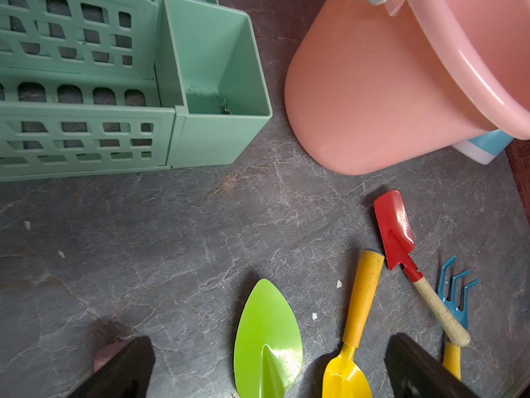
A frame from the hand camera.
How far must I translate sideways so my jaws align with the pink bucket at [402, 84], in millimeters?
94 millimeters to the right.
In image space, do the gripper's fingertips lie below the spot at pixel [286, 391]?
No.
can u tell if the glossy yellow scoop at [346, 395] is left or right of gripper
From what I can see, right.
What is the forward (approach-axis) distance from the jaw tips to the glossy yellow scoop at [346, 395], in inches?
I'd say 3.3 inches.
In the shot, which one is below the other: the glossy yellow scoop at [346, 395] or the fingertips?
In the shot, the glossy yellow scoop at [346, 395] is below the fingertips.
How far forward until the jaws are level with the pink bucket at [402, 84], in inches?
Looks like 5.1 inches.
